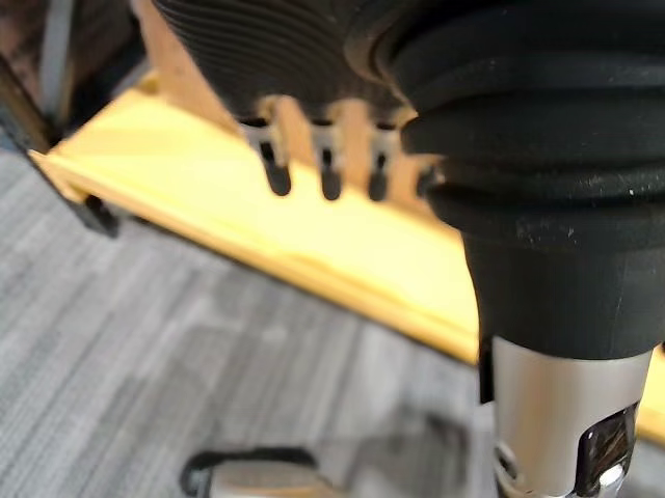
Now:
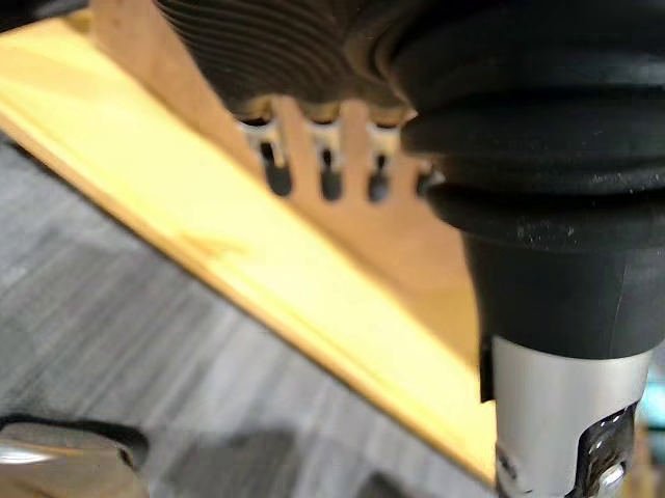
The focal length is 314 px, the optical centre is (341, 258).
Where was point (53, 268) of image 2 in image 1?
[195, 315]
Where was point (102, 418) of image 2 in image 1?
[272, 444]
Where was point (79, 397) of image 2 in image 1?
[247, 428]
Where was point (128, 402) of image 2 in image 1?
[289, 423]
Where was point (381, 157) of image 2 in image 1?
on the gripper
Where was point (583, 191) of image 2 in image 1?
on the gripper
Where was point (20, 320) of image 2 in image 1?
[183, 368]
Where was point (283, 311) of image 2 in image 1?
[414, 309]
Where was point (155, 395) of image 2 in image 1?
[309, 413]
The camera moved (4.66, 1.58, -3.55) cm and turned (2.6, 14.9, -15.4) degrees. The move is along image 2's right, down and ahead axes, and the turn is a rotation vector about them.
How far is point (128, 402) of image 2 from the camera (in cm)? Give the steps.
Same point in image 1: (289, 423)
Lens distortion: small
With the camera's turn undone = (289, 423) rotated by (-2.6, -14.9, 15.4) degrees = (146, 426)
Parallax in y = 426 - 402 = 24 px
Pixels from centre = 426 - 258 = 168 px
Depth = (focal length * move down - pixels from centre * move ahead) / parallax = (314 * 1.58 - 168 * (-3.55)) / 24 = (496.12 - (-596.4)) / 24 = 1092.52 / 24 = 45.5 cm
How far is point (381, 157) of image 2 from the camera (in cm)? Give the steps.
Same point in image 1: it moves with the camera, so can't triangulate
Estimated depth ~ 15.0 cm
